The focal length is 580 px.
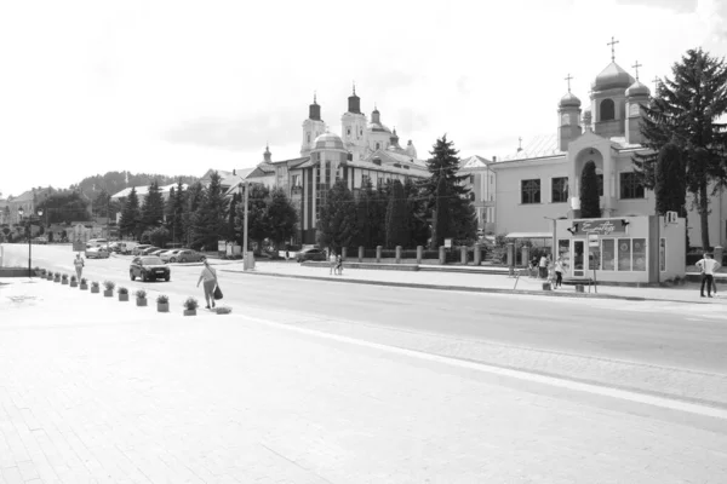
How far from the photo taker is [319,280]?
116ft

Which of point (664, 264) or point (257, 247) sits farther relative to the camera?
point (257, 247)

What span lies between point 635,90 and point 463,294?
35.4m

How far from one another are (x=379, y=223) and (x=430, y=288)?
3033 cm

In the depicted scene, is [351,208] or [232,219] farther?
[232,219]

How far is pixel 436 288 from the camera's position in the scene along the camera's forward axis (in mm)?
28875

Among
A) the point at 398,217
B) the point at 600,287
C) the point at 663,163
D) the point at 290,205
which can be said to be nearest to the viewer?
the point at 600,287

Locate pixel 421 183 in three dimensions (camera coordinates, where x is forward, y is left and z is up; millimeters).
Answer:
(56031, -5544, 5661)

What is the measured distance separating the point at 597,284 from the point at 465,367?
73.6 ft

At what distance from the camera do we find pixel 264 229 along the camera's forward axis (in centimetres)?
6512

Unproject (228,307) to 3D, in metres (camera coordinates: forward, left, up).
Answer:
(16.86, 3.92, -1.91)

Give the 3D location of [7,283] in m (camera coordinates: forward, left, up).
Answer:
(31.12, 19.03, -2.24)

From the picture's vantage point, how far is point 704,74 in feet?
130

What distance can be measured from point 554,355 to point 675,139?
3428cm

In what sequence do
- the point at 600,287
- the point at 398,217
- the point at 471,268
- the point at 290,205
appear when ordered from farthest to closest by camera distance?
the point at 290,205 → the point at 398,217 → the point at 471,268 → the point at 600,287

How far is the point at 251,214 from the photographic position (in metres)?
65.0

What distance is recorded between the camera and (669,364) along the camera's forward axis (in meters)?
9.79

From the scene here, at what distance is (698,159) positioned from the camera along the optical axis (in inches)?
1499

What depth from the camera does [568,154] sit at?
49312 mm

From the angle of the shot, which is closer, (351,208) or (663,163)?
(663,163)

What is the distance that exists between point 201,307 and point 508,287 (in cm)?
1602

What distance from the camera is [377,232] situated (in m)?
58.9

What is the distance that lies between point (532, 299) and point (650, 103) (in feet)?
97.1
